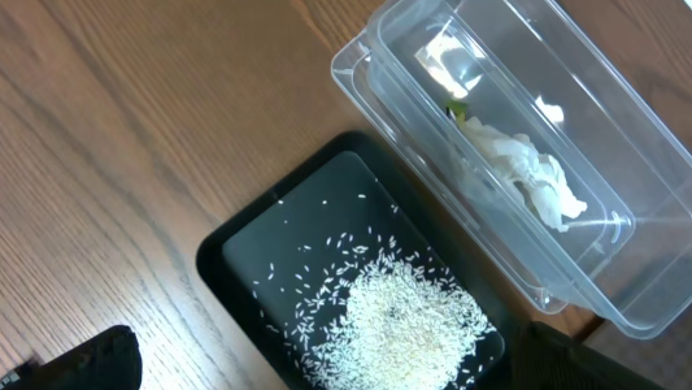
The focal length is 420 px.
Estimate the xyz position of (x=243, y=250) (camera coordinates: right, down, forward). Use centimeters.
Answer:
(-9.4, 5.0, 38.1)

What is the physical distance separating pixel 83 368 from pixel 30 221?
37.1 centimetres

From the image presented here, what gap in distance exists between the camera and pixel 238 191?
1.272ft

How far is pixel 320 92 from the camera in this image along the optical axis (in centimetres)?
41.0

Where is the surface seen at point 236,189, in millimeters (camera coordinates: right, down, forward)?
(-102, -5, 388)

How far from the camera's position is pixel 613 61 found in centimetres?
46.5

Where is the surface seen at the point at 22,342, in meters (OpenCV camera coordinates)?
(-0.281, 0.128, 0.347)

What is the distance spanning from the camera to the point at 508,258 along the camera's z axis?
0.41 m

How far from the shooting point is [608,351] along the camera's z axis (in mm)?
427

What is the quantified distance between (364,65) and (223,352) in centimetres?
30.2

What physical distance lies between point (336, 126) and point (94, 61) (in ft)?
0.77

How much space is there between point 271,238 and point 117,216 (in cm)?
14.1

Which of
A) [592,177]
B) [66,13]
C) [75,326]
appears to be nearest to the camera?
[75,326]

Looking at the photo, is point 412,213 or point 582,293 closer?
point 582,293

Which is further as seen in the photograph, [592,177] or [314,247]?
[592,177]

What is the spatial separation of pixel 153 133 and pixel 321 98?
6.33 inches

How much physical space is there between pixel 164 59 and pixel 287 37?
12.0cm

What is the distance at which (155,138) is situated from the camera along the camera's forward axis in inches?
15.03

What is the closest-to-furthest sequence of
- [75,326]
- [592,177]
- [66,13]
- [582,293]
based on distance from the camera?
[582,293], [75,326], [66,13], [592,177]

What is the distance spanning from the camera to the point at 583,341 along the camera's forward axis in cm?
42.4

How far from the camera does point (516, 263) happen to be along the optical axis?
16.35 inches

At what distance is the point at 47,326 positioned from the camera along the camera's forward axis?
352mm

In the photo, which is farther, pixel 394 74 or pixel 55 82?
pixel 55 82
